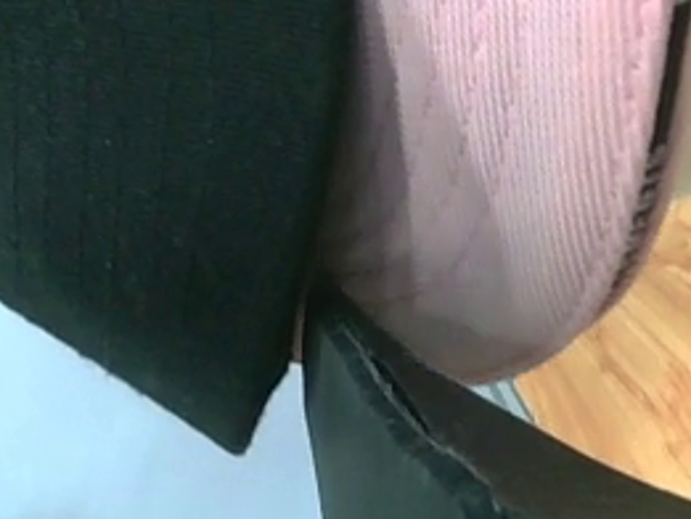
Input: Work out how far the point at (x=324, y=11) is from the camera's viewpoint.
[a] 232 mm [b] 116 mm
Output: [b]
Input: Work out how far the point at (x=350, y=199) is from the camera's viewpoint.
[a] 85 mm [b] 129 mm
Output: [b]
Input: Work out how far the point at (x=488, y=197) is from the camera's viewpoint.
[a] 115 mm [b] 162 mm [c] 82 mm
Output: [a]
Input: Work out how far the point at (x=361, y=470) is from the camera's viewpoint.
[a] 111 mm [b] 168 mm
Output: [a]
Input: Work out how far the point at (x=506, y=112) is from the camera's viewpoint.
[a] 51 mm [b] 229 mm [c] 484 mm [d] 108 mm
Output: [d]
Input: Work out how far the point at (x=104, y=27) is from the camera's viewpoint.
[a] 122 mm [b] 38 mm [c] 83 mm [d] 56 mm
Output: [a]
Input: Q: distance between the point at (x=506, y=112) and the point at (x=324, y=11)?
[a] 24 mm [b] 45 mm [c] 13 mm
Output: [a]
